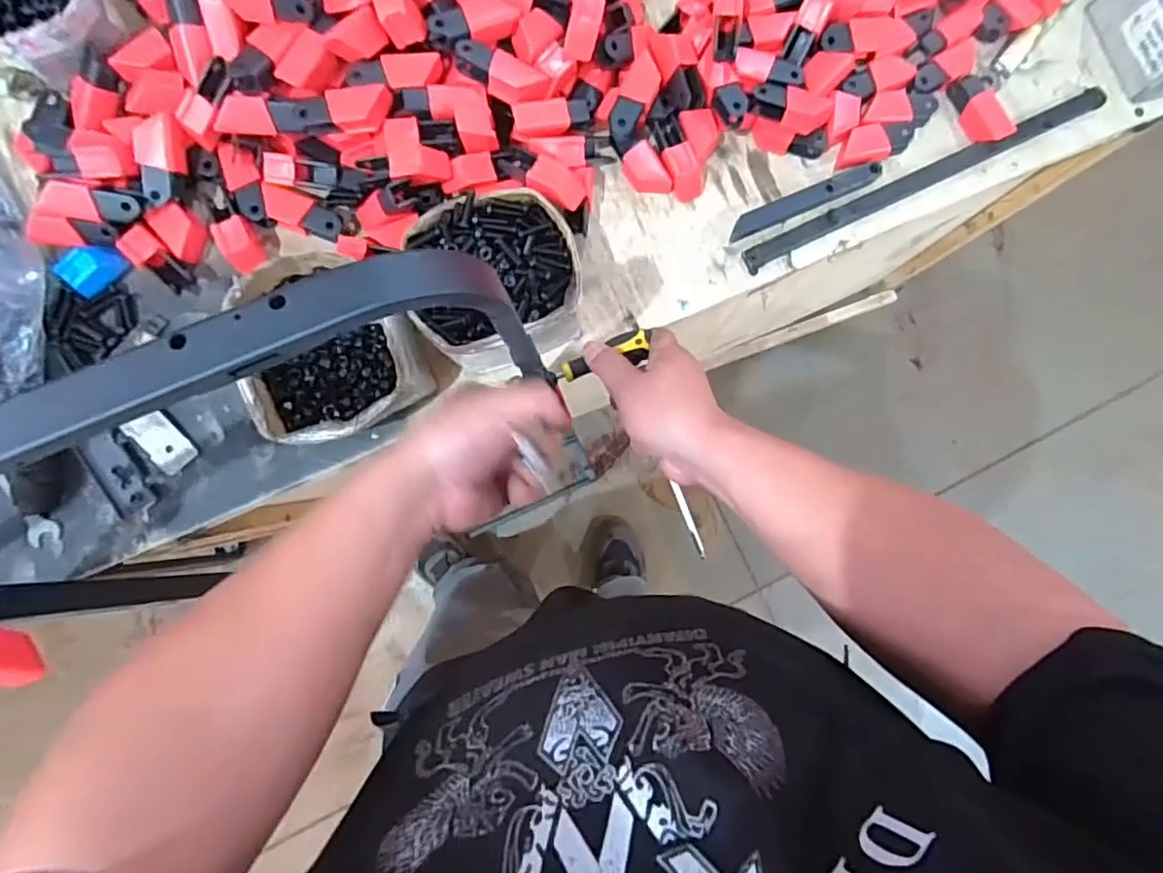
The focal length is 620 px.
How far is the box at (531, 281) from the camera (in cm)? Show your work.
Edges: (495, 192), (495, 381)
Physical size ≈ 18.3 cm
Size in the image = 381 - 192 = 189 px
Distance from the camera = focal length * physical size / size in the image = 620 * 18.3 / 189 = 60.0 cm
